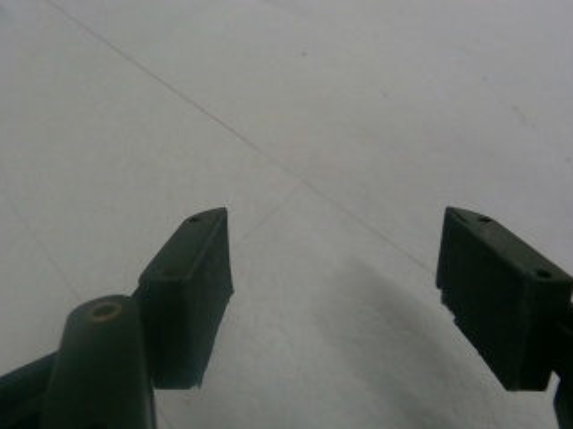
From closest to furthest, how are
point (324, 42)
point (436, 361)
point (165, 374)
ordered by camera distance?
point (165, 374), point (436, 361), point (324, 42)

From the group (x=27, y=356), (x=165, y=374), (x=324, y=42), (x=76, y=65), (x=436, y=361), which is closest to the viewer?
(x=165, y=374)

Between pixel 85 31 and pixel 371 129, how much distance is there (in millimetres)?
197

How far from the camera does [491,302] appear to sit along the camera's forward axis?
0.254ft

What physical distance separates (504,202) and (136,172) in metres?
0.154

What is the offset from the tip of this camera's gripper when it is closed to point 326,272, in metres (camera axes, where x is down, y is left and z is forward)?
(0.014, -0.002, 0.027)

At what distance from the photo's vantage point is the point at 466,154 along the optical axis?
157mm

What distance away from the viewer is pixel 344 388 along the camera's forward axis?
0.389 feet

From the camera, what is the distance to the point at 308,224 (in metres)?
0.151

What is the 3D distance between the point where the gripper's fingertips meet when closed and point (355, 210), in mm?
42

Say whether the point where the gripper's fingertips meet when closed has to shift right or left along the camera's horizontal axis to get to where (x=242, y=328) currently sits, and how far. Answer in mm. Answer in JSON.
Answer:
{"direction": "left", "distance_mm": 28}

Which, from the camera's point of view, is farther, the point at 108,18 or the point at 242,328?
the point at 108,18

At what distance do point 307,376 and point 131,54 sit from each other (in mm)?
201

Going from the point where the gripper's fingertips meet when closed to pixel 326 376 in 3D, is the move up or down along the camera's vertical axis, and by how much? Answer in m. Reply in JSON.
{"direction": "down", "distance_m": 0.044}

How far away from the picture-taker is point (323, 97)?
18.6 centimetres

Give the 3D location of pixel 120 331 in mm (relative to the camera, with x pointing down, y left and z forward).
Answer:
(18, 26, 62)

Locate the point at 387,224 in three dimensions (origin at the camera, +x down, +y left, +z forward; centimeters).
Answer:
(0.4, -3.8, 14.6)

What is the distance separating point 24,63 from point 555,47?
292 mm

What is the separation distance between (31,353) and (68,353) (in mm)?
104

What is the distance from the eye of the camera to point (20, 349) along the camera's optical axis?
141mm

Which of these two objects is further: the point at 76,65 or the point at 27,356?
the point at 76,65

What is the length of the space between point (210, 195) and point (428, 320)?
9.7cm

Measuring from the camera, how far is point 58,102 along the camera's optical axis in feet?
0.697

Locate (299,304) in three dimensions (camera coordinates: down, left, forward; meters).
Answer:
(0.031, -0.005, 0.134)

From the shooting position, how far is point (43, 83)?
8.81 inches

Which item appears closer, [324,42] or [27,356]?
[27,356]

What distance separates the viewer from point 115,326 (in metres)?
0.063
